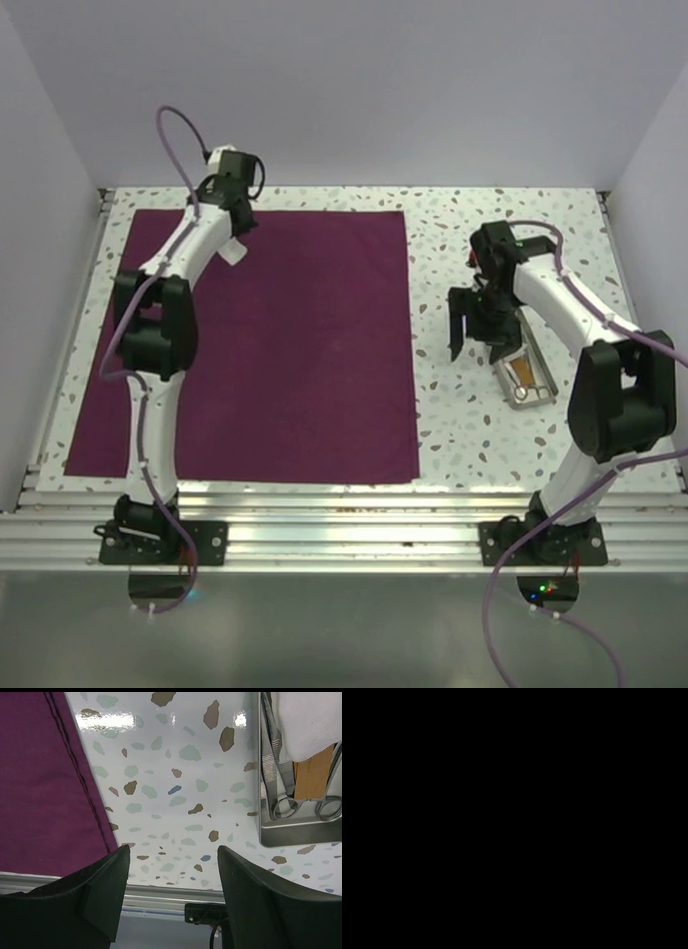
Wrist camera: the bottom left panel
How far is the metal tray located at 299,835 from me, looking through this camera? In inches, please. 8.8 in
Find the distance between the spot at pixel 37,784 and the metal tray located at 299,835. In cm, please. 28.7 cm
